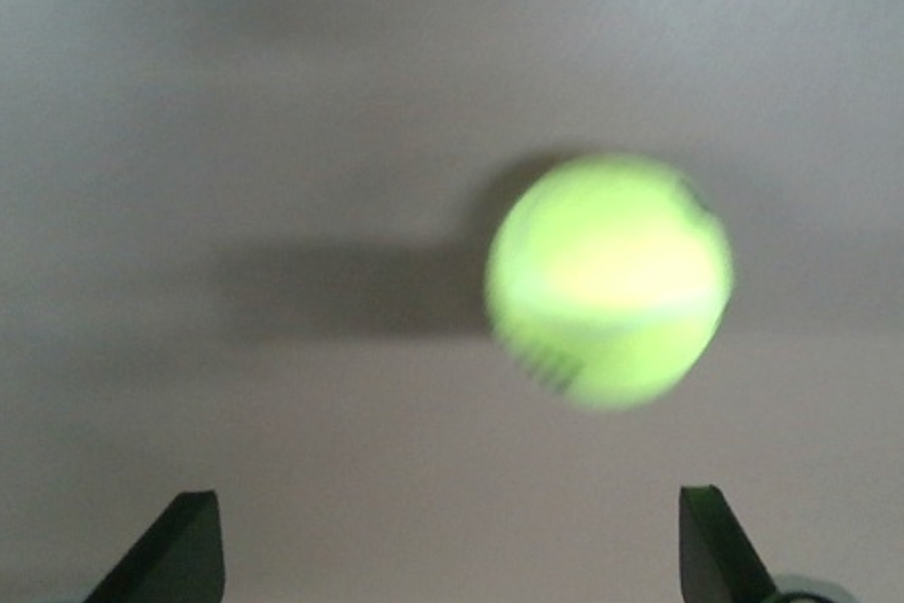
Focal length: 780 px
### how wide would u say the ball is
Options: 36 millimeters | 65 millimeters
65 millimeters

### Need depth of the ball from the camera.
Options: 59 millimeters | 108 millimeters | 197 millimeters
197 millimeters

